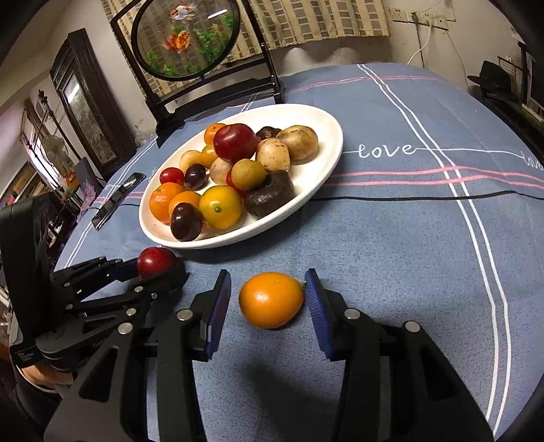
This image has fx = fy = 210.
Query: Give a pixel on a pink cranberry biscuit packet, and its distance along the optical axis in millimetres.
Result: no pink cranberry biscuit packet visible
Query: Now find how far the small orange fruit at [270, 301] is from point [340, 203]. Report lengths in millimetres. No need to be exact. Number only.
Result: 102
Query: Where in the image can you see a plate?
Result: [326, 136]
